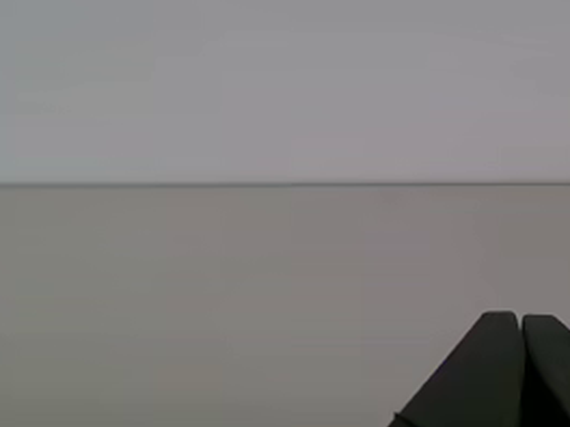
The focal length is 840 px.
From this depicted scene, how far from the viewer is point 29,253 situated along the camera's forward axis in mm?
651

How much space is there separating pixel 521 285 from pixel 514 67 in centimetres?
15.0

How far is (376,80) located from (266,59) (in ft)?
0.249

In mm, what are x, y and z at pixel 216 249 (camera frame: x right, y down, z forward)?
(-47, 26, 629)

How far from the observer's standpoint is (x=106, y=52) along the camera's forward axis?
1.941 feet

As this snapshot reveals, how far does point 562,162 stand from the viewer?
2.010ft

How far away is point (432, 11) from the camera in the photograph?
0.536m

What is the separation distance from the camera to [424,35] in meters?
0.549

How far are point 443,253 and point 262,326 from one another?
0.137 meters

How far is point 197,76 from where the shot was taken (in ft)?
1.960

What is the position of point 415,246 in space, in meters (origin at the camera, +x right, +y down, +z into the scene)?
(0.094, 0.024, 0.604)

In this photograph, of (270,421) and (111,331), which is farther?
(111,331)

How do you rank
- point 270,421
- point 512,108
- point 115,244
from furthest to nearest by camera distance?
point 115,244 > point 512,108 > point 270,421

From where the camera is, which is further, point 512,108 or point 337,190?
point 337,190

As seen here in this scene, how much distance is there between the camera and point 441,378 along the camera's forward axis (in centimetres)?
8.3

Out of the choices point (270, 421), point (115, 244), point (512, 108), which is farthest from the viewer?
point (115, 244)

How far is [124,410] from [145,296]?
90mm

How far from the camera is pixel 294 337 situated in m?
0.562

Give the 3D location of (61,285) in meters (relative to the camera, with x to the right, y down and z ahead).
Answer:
(-0.152, 0.050, 0.624)

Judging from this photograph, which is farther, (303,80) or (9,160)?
(9,160)

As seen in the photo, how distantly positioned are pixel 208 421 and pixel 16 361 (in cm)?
14.1

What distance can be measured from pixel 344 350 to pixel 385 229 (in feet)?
0.360

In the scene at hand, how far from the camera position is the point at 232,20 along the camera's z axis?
1.840 feet
